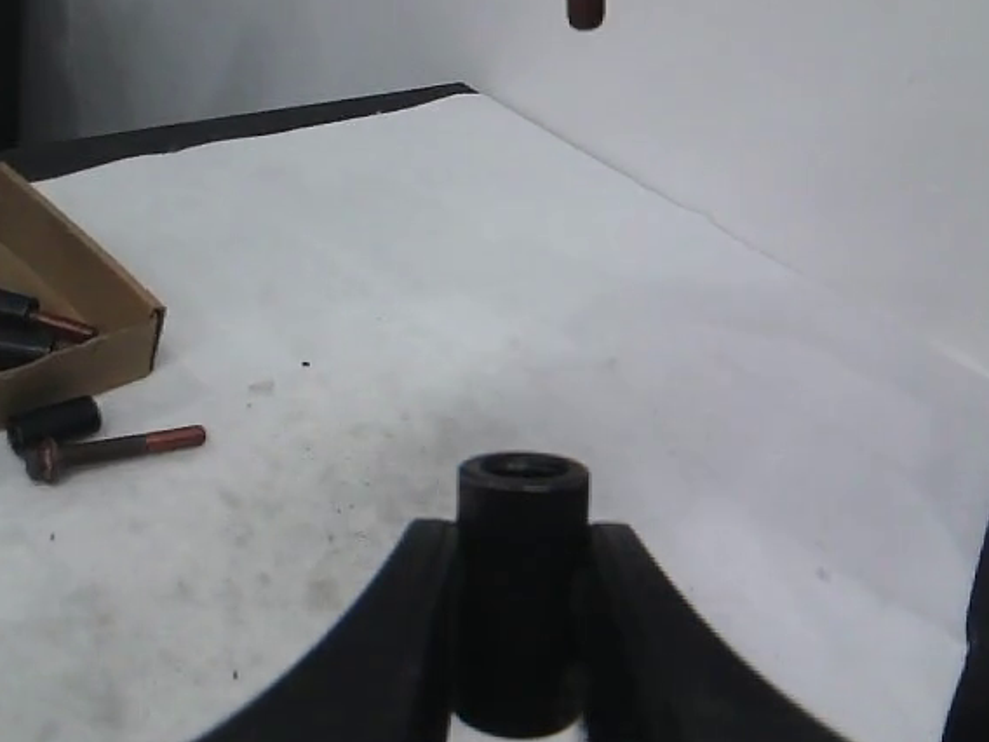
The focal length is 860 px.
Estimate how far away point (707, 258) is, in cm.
74.7
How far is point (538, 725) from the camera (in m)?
0.108
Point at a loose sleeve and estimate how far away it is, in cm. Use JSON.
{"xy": [53, 422], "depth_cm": 37.7}
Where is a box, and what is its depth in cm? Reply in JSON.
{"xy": [117, 295], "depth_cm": 43.0}
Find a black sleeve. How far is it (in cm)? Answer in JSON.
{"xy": [523, 617], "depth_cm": 10.8}
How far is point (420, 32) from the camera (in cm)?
93.1
